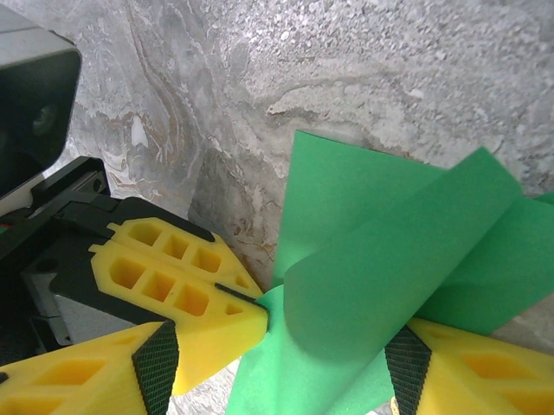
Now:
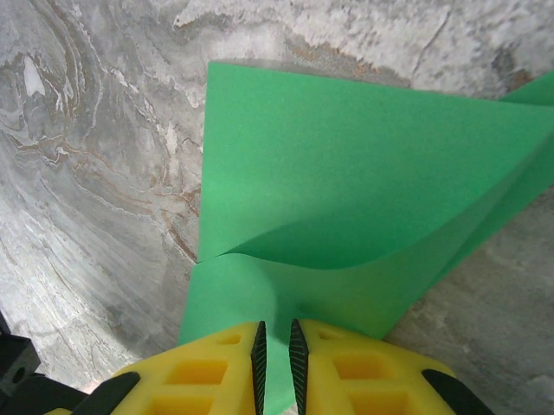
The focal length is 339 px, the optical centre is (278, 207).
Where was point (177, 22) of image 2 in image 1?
[270, 110]
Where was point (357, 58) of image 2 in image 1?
[424, 162]
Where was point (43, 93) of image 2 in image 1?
[146, 145]
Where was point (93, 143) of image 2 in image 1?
[186, 191]
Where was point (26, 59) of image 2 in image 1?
[135, 117]
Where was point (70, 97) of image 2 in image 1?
[170, 152]
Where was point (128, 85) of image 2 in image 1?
[222, 151]
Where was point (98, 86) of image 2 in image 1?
[195, 147]
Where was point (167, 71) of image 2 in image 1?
[258, 145]
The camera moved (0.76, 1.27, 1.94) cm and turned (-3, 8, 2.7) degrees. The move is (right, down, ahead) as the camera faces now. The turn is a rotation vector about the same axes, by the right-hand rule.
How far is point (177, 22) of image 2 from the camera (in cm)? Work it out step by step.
Match in image 1: (270, 110)
Lens distortion: small
With the camera's turn undone = (270, 110) rotated by (3, -8, -2.7) degrees = (216, 91)
Parallax in y = 91 - 22 = 69 px
Pixels from centre = 91 - 207 = -116 px
Depth = (focal length × move down - pixels from centre × move ahead) / parallax = (339 × 1.27 - (-116) × 1.94) / 69 = (430.53 - (-225.04)) / 69 = 655.57 / 69 = 9.5 cm
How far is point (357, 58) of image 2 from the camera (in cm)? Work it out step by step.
Match in image 1: (424, 162)
Lens distortion: small
With the camera's turn undone = (424, 162) rotated by (3, -8, -2.7) degrees = (369, 141)
Parallax in y = 141 - 58 = 83 px
Pixels from centre = 141 - 207 = -66 px
Depth = (focal length × move down - pixels from centre × move ahead) / parallax = (339 × 1.27 - (-66) × 1.94) / 83 = (430.53 - (-128.04)) / 83 = 558.57 / 83 = 6.7 cm
